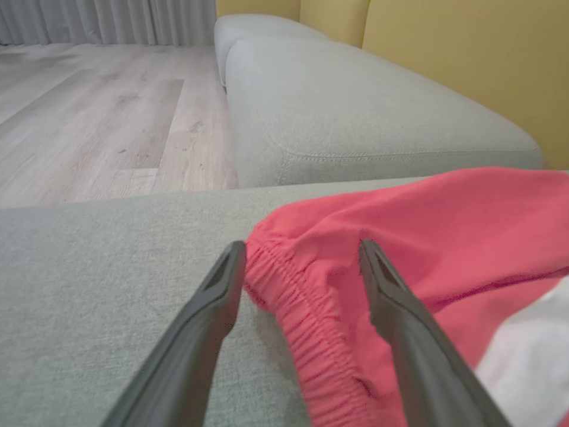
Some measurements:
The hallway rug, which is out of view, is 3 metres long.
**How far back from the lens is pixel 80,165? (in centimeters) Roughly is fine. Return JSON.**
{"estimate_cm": 103}

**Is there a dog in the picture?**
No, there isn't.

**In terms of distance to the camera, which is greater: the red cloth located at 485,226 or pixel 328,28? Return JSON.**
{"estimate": "pixel 328,28"}

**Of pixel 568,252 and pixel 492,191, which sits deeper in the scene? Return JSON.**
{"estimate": "pixel 492,191"}

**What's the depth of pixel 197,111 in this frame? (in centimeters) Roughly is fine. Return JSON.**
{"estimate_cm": 150}

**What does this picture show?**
A gripper is positioned around the edge of a piece of red and white fabric lying on a grey sofa with yellow back cushions, with a wood-look floor behind.

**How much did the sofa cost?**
Can't tell from the photo.

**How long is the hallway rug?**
3 metres

